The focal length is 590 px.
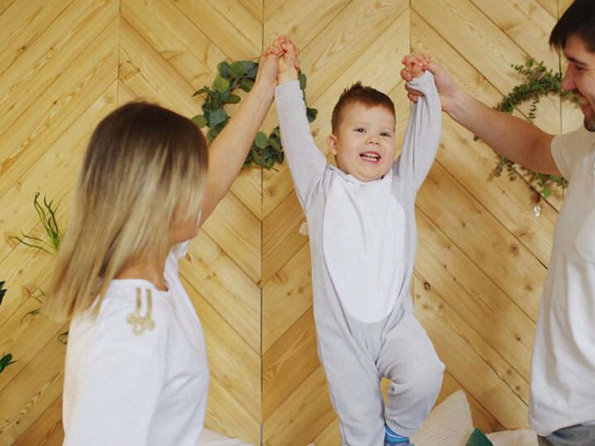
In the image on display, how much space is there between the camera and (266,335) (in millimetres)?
2452

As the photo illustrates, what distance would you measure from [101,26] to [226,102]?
71 centimetres

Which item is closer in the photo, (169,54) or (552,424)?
(552,424)

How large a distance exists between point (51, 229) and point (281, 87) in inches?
53.8

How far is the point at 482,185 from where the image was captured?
2.34 meters

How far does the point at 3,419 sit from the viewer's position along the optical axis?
2.64m

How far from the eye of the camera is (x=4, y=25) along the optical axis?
8.94ft

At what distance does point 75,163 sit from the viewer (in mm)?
2642

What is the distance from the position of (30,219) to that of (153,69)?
0.85 metres

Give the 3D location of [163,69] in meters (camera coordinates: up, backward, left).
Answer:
(0.66, -2.56, 0.57)

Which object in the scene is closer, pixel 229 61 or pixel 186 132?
pixel 186 132

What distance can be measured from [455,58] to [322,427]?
5.31ft

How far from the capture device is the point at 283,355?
2437mm

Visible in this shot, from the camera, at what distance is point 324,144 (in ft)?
7.92

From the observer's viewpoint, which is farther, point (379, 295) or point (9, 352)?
point (9, 352)

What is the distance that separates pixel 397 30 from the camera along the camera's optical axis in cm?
241

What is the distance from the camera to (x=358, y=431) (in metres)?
1.65

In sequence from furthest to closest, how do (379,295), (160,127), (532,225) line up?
1. (532,225)
2. (379,295)
3. (160,127)

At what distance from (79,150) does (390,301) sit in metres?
1.64

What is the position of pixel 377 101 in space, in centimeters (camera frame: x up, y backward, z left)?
(38, -184, -25)

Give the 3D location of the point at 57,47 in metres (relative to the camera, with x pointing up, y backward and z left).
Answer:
(0.78, -2.68, 1.06)

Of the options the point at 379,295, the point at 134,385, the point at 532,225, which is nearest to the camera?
the point at 134,385

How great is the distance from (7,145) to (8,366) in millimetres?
974
